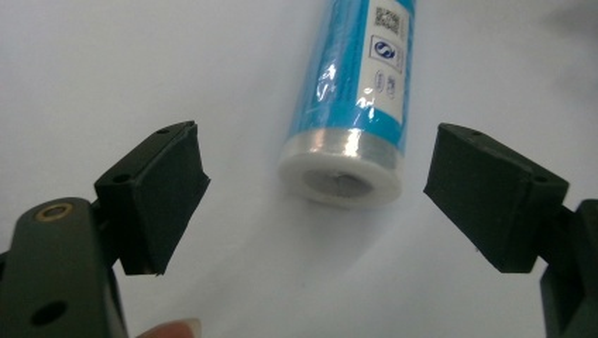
> What's the distance from my viewpoint to the point at (143, 320)? In inches, please.
5.5 inches.
> Tell me the distance from the viewpoint to the tube. In inches, please.
5.3 inches.
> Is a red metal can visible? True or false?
False.
